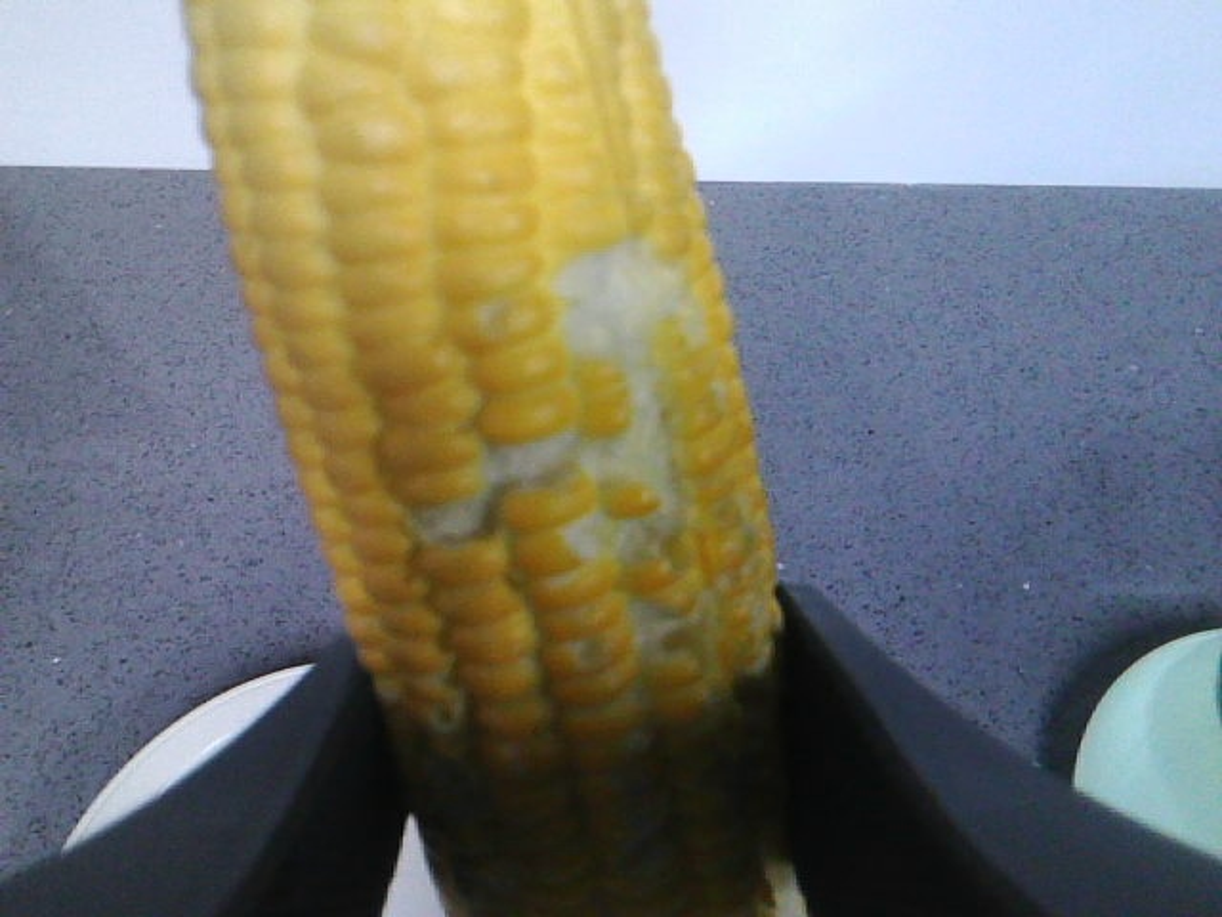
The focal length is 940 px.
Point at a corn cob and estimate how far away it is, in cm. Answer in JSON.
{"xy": [472, 253], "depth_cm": 7.5}
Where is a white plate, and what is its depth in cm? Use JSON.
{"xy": [218, 721], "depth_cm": 36.8}
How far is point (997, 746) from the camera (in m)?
0.080
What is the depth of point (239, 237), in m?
0.078
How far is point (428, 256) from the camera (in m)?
0.074
